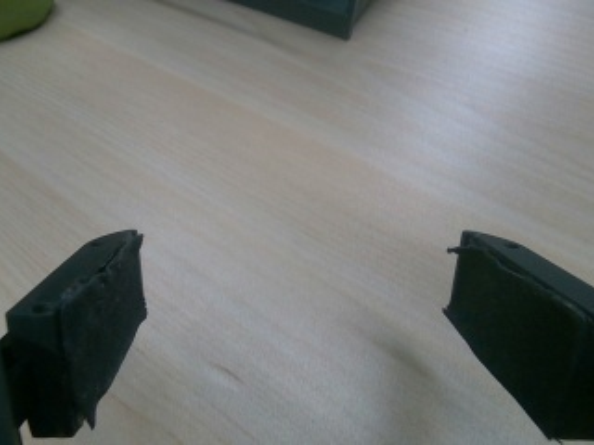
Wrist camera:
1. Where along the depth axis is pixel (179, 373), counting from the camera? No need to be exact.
About 109 mm.
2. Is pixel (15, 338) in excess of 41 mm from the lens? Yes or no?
Yes.
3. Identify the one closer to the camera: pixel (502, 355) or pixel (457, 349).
Pixel (502, 355).
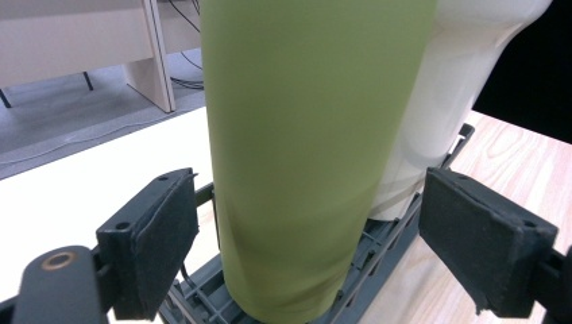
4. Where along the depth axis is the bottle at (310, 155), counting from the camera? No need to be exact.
About 88 mm.
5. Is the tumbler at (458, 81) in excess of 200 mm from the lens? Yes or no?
No.
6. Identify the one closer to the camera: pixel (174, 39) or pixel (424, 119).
Pixel (424, 119).
